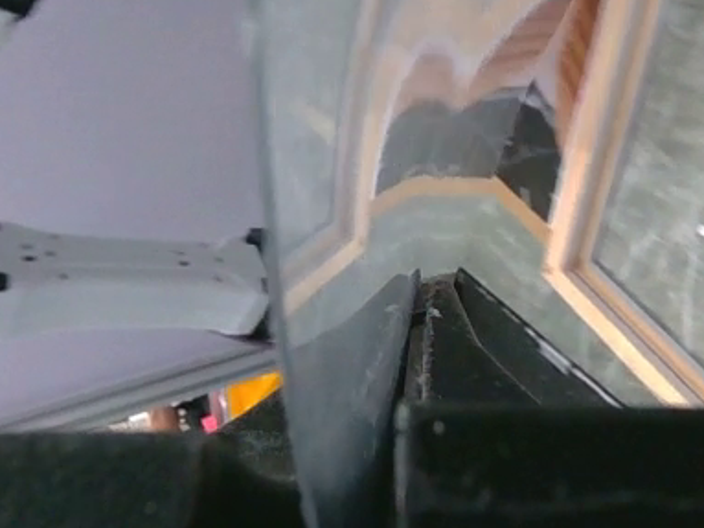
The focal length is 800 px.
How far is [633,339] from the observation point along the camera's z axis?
427 millimetres

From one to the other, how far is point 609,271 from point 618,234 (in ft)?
0.089

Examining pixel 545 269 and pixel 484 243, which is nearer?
pixel 545 269

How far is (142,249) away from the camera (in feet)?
1.952

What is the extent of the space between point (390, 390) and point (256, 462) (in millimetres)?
50

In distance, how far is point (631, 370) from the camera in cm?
46.1

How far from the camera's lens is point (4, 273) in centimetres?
51.2

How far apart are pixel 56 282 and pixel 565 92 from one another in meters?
0.337

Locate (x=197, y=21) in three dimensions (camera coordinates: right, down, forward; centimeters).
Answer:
(-16.0, -25.5, 84.1)

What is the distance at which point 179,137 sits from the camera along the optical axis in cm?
89.4

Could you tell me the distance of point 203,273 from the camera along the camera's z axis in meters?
0.607

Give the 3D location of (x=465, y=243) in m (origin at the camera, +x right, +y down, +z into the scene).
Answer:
(0.089, -0.016, 0.615)

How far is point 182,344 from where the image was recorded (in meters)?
0.990

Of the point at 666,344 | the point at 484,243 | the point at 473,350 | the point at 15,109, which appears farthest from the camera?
the point at 15,109

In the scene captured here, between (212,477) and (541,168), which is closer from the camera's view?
(212,477)

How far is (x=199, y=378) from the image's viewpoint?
0.975 metres

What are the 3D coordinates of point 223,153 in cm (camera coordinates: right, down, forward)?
(-14.4, -12.7, 92.7)

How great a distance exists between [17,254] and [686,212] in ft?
1.321

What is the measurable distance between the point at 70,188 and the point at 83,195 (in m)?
0.015

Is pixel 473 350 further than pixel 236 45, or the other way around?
pixel 236 45

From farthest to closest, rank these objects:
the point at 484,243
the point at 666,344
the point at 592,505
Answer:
the point at 484,243 > the point at 666,344 > the point at 592,505

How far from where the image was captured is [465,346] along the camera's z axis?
0.342ft

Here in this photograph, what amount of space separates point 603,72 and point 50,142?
0.614 m
